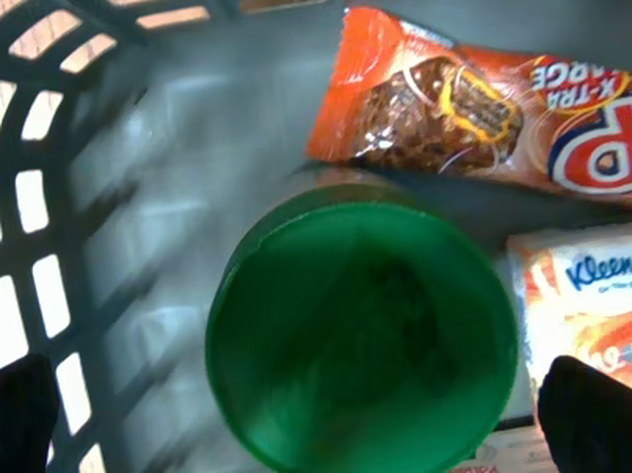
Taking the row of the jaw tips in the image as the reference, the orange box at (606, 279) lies above it.
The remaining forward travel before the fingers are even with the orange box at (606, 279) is 6 centimeters.
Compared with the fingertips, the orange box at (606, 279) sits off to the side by 10 centimeters to the right.
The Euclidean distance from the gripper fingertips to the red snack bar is 12 centimeters.
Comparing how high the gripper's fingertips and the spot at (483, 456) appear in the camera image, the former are higher.
